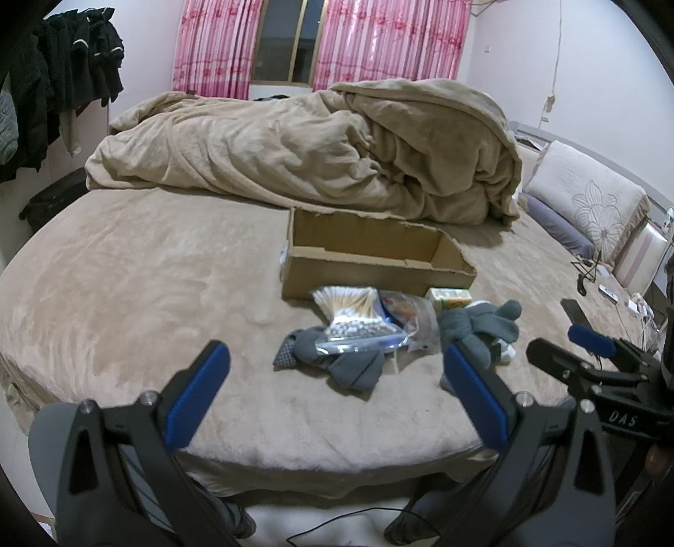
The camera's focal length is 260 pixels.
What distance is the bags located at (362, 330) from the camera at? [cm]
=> 23.8 cm.
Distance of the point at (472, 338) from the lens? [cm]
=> 25.8 cm.
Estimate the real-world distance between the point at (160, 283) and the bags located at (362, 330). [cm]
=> 26.1 cm.
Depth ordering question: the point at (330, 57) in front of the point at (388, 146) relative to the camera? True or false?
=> False.
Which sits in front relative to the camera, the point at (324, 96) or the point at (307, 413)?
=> The point at (307, 413).
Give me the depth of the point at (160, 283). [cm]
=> 28.2 cm.
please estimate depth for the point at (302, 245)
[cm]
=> 39.3 cm.
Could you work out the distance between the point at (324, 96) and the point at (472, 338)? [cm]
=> 69.6 cm.
